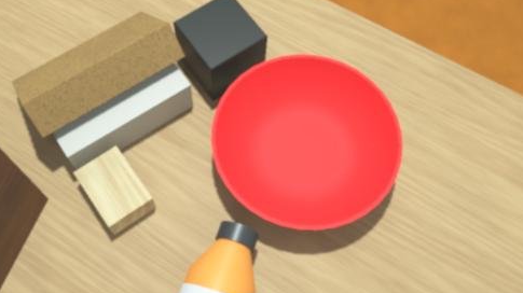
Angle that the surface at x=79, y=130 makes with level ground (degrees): 0
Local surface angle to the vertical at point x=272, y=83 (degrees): 39
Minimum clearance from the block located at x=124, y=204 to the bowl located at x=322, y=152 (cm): 5.5
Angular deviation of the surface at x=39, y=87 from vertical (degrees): 49
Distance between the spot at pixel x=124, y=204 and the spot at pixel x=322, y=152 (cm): 16.6
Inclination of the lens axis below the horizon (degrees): 67
